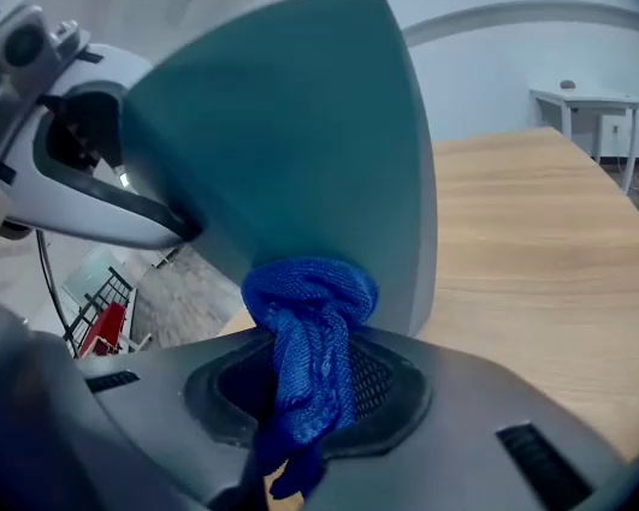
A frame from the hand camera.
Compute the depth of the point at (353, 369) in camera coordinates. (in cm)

7.8

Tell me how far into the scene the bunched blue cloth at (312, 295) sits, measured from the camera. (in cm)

9.3

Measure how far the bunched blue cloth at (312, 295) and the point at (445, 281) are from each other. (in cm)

23.4

